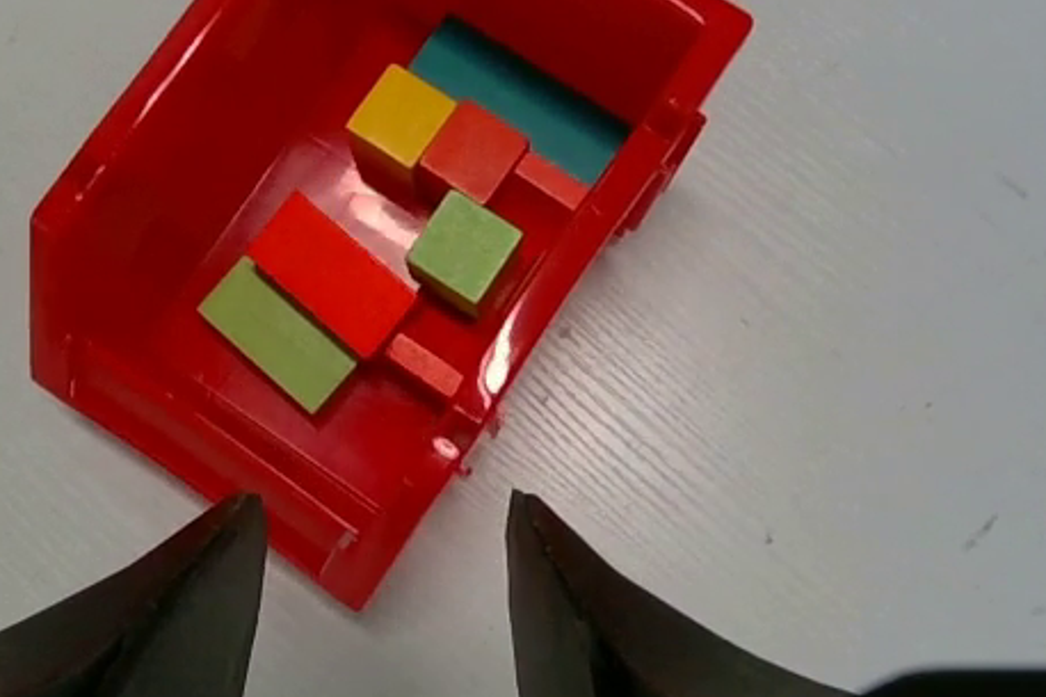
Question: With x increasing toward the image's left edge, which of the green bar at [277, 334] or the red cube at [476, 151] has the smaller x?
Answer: The red cube

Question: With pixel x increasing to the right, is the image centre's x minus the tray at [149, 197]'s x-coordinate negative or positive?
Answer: Positive

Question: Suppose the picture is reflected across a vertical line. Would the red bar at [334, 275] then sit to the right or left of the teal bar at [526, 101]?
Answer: Right

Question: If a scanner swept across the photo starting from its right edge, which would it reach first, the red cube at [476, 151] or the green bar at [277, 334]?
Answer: The red cube

